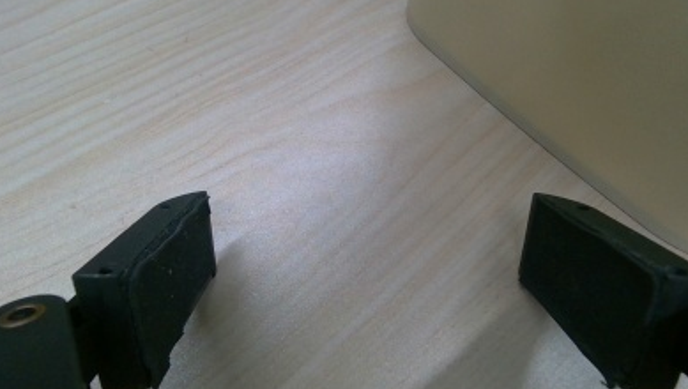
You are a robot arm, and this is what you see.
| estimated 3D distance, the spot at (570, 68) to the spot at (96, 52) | 15.8 centimetres |
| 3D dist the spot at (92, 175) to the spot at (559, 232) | 12.7 centimetres |
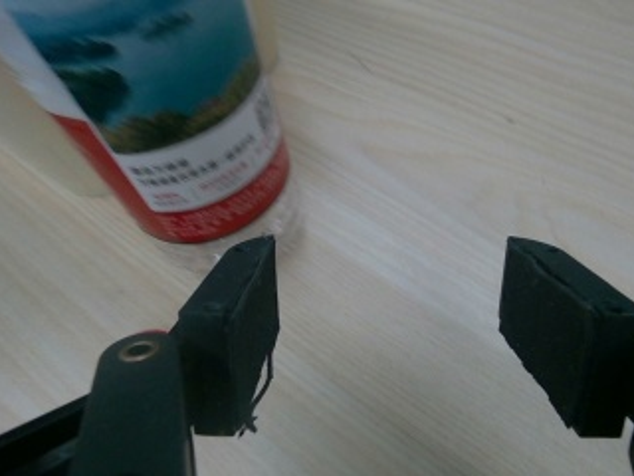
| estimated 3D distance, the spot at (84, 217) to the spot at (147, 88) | 12.9 centimetres |
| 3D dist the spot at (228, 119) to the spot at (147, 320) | 9.7 centimetres |
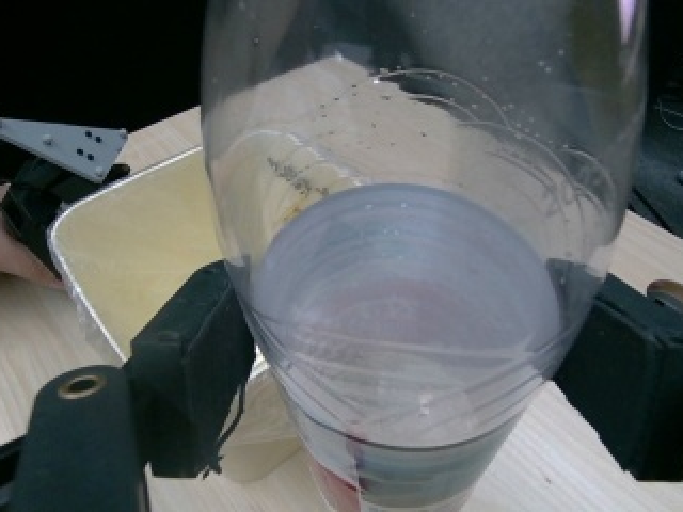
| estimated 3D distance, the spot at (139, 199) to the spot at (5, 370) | 18.7 centimetres |
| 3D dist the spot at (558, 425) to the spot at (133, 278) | 31.2 centimetres |
